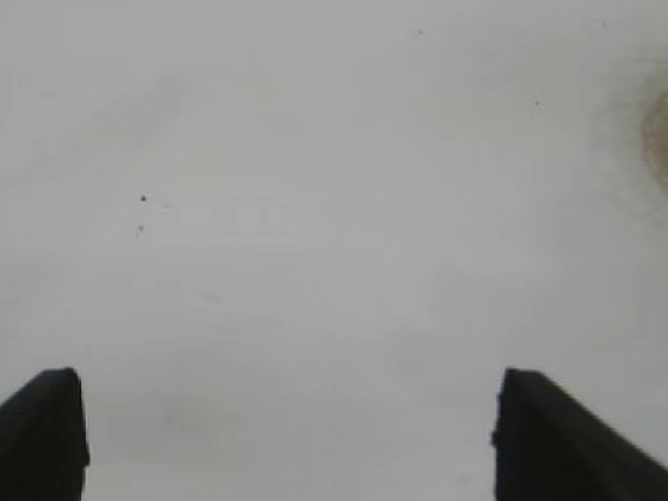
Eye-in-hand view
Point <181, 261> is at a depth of 15.8 in.
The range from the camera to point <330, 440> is 13.9 in.
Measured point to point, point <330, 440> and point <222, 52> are 10.0 in apart.
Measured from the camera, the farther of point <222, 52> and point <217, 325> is point <222, 52>.
